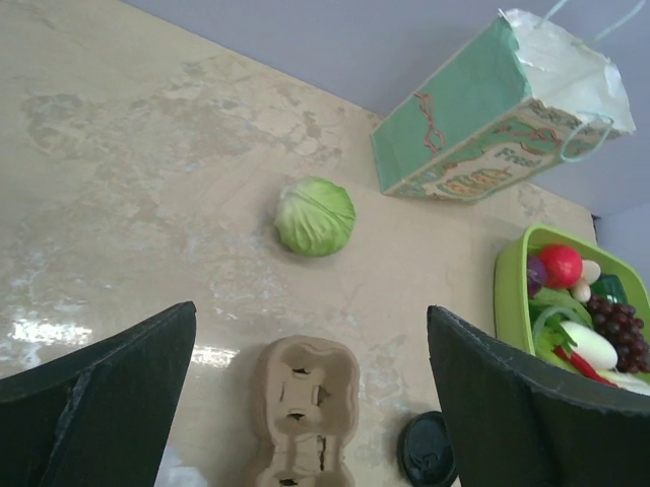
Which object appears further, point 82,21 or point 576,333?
point 576,333

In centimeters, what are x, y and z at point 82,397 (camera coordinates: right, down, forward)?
(-5.0, 3.0, 7.8)

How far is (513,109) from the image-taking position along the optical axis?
0.419 m

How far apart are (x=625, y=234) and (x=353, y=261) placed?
71.6 centimetres

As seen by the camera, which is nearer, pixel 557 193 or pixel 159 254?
pixel 159 254

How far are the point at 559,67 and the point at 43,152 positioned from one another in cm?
57.7

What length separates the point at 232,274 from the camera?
0.467 meters

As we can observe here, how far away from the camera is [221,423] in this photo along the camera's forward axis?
0.413m

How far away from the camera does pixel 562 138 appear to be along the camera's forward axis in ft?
1.563

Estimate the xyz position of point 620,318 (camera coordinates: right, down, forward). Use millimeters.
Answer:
(489, 121, 663)

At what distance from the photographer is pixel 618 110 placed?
1.604ft

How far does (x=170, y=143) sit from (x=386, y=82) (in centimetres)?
33.5

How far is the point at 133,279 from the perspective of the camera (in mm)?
416

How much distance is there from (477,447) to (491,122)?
419mm

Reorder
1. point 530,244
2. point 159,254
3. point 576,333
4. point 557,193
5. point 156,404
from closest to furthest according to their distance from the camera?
point 156,404 → point 159,254 → point 576,333 → point 530,244 → point 557,193

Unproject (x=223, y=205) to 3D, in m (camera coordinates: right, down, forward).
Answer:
(-0.133, -0.051, 0.490)

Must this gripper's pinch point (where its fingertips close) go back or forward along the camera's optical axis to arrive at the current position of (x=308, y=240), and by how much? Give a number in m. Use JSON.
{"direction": "forward", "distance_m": 0.310}

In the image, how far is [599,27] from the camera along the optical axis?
0.499 meters

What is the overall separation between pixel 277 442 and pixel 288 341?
0.091 meters

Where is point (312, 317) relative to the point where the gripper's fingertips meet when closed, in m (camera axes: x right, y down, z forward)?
(-0.016, 0.064, 0.351)

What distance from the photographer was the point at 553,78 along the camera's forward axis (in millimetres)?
434

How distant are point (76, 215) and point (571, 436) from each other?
0.466 m

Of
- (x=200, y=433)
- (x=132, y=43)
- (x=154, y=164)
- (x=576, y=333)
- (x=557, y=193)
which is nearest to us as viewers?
(x=200, y=433)

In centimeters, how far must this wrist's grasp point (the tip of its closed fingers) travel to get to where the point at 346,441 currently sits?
29.4

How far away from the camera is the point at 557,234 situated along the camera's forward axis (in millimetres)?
669

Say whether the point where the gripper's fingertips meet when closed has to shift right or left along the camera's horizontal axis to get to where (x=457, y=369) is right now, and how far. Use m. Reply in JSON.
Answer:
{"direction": "right", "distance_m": 0.044}

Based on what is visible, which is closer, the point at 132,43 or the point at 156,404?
the point at 156,404
